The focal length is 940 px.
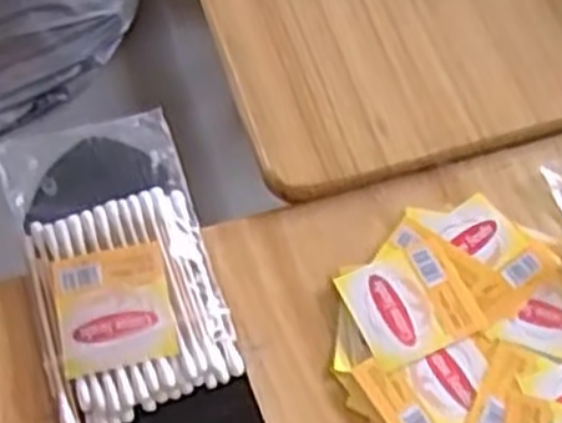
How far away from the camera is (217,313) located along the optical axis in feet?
1.098

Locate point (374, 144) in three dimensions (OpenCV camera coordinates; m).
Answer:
(0.036, -0.026, 0.360)

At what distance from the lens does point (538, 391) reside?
32.8 centimetres

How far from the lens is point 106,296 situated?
0.329 m

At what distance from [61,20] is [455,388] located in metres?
0.692

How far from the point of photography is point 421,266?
0.345 m

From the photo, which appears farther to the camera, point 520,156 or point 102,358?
point 520,156

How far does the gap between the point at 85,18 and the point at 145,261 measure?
642 millimetres

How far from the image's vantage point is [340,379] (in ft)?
1.069

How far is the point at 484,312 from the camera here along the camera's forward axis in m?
0.339

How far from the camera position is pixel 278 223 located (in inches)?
13.93

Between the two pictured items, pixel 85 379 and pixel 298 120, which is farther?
pixel 298 120

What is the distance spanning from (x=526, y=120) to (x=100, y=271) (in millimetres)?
174

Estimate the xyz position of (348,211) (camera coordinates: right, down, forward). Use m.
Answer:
(0.026, 0.000, 0.359)

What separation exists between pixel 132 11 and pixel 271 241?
0.696 m

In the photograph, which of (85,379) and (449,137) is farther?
(449,137)

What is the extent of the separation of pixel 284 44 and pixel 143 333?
0.433 feet

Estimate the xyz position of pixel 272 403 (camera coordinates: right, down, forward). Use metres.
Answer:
(-0.003, 0.065, 0.325)

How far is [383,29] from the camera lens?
1.261 ft

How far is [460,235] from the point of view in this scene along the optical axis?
1.156 feet

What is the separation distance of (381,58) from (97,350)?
160 mm
